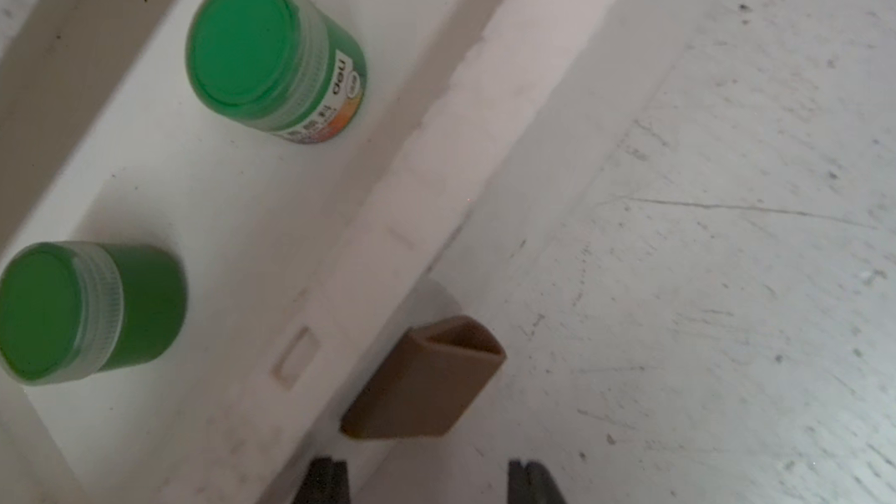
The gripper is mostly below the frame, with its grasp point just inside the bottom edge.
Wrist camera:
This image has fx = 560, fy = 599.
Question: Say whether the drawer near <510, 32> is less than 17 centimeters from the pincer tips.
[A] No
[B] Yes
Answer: [B]

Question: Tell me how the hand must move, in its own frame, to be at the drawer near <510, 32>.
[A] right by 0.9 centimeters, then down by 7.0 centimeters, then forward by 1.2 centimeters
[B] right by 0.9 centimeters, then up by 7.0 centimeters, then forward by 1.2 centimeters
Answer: [B]

